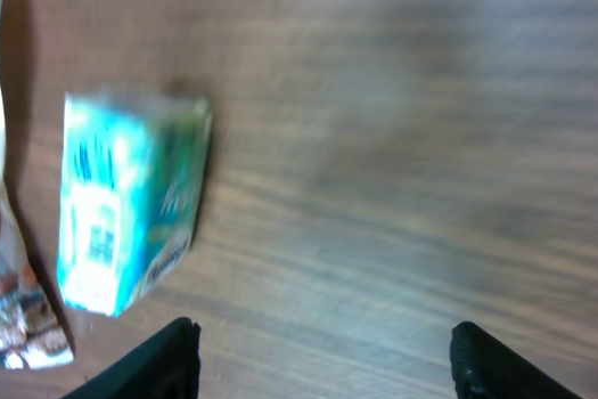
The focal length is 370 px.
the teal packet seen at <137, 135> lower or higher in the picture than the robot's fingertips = higher
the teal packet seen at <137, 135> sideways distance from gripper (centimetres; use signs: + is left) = 6.0
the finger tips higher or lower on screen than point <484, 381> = higher
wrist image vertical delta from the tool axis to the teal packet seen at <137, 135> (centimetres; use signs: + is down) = -4.4
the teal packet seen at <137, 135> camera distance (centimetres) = 11.1
